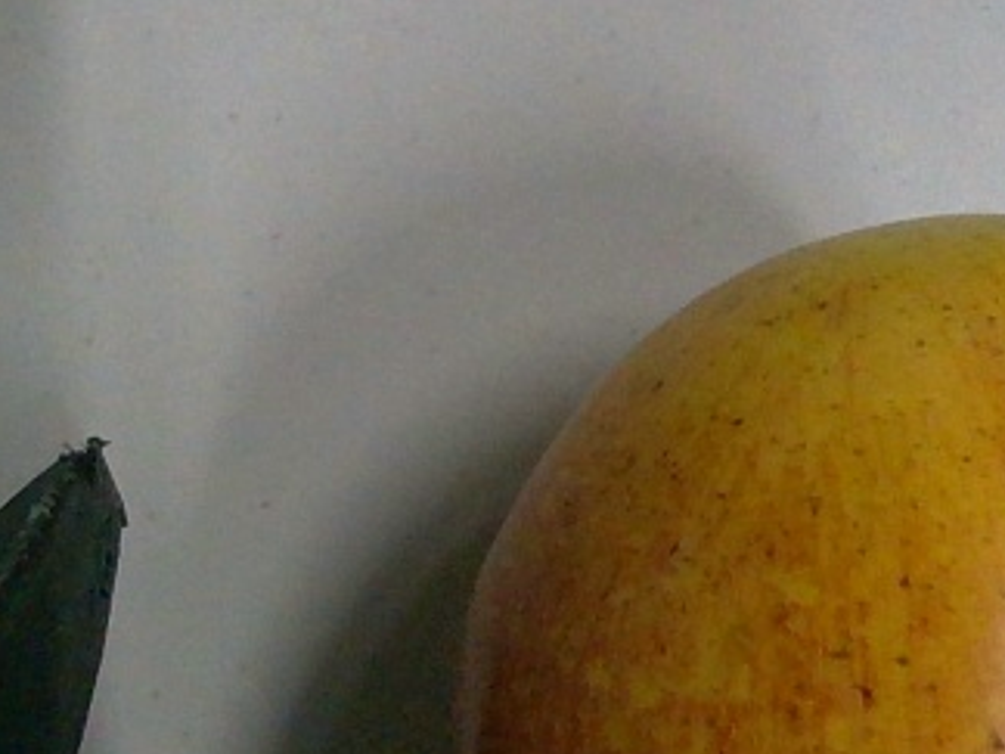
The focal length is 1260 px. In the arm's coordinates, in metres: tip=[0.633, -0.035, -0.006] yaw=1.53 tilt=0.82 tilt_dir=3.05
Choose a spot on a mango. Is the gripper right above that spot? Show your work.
Mango: pixel (733, 516)
Spot straight below the gripper: (619, 501)
Error right in the picture ≈ 0.002 m
Error up in the picture ≈ -0.003 m
Picture right, in the arm's axes = (cos(yaw), sin(yaw)) = (cos(1.53), sin(1.53)) = (0.041, 0.999)
Picture up, in the arm's axes = (-sin(yaw), cos(yaw)) = (-0.999, 0.041)
Move = error right · picture right + error up · picture up = 0.002 · (0.041, 0.999) + (-0.003) · (-0.999, 0.041) = (0.003, 0.002) m
Target = tip + move = (0.633, -0.035) + (0.003, 0.002) = (0.636, -0.033) m
Distance to move = √(0.003² + 0.002²) = 0.004 m
Lined up (within 0.02 m)? 0.004 < 0.02, so yes
